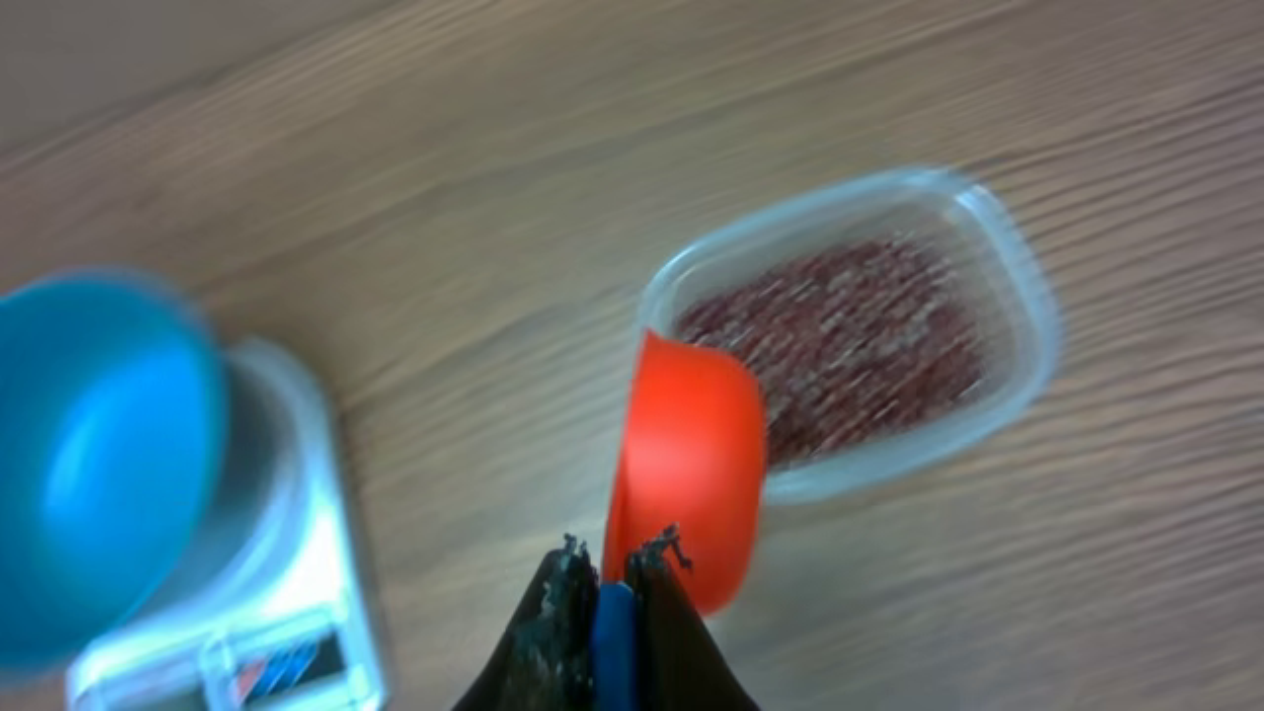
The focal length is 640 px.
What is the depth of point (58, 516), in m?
0.327
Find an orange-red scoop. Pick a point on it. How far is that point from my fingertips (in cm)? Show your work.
Where the fingertips would meet: at (625, 588), depth ~ 9.5 cm
Orange-red scoop: at (692, 457), depth ~ 12.0 cm
Forward = object depth - fingertip depth = 12.0 - 9.5 = 2.5 cm
Right of the fingertips ~ 1.2 cm
Down from the fingertips ~ -1.5 cm
Distance = sqrt(forward**2 + right**2 + down**2) = sqrt(2.5**2 + 1.2**2 + (-1.5)**2) = 3.2 cm
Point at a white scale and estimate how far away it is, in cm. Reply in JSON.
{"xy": [247, 638], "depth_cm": 31.9}
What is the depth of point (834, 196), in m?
0.275
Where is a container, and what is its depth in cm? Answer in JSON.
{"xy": [923, 204], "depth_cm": 28.0}
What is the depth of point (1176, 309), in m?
0.311
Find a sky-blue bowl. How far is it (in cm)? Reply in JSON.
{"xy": [111, 368], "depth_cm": 33.3}
